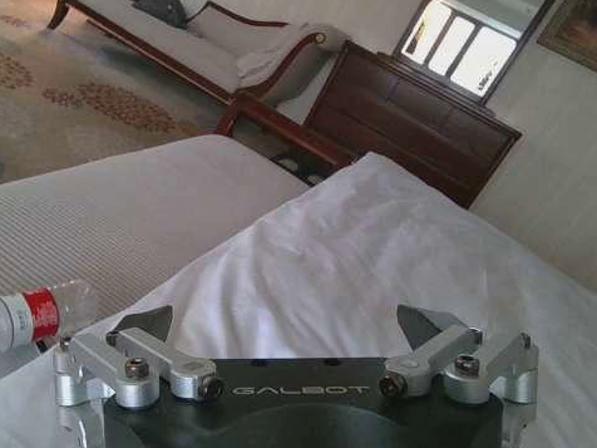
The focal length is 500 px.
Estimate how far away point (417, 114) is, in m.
3.017
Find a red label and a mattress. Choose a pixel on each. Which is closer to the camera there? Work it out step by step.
Red label: pixel (40, 301), depth: about 59.9 cm
Mattress: pixel (119, 221), depth: about 96.2 cm
Comparison: 59.9 < 96.2
Answer: red label
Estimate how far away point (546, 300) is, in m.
1.139
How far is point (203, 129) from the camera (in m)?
3.115
